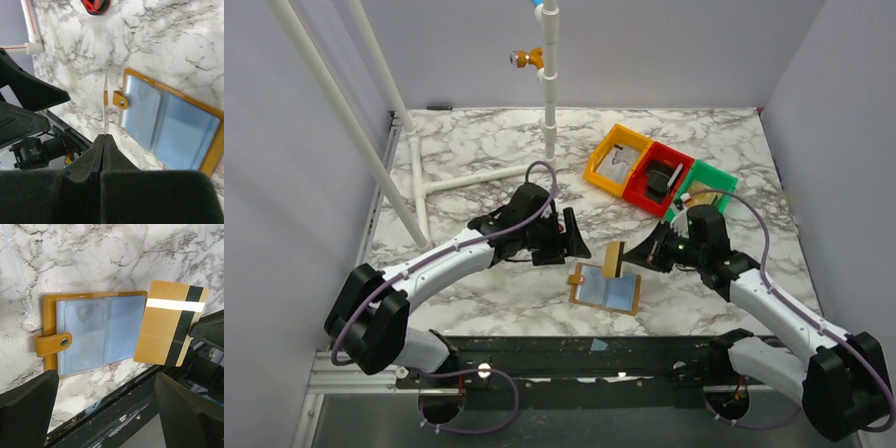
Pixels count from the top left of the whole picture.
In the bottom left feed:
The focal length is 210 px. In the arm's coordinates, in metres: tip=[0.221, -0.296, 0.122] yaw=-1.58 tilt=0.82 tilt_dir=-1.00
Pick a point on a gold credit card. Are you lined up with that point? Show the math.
Gold credit card: at (169, 323)
Where the gripper would land if lowered vertically: (48, 341)
Offset right in the picture ≈ 0.076 m
Offset up in the picture ≈ 0.024 m
Picture right, in the arm's axes = (cos(yaw), sin(yaw)) = (cos(-1.58), sin(-1.58)) = (-0.009, -1.000)
Picture up, in the arm's axes = (-sin(yaw), cos(yaw)) = (1.000, -0.009)
Move = offset right × picture right + offset up × picture up = 0.076 × (-0.009, -1.000) + 0.024 × (1.000, -0.009) = (0.023, -0.076) m
Target = tip + move = (0.221, -0.296) + (0.023, -0.076) = (0.244, -0.372) m
Distance to move = √(0.023² + (-0.076)²) = 0.079 m
Lined up (within 0.02 m)? 0.079 ≥ 0.02, so no
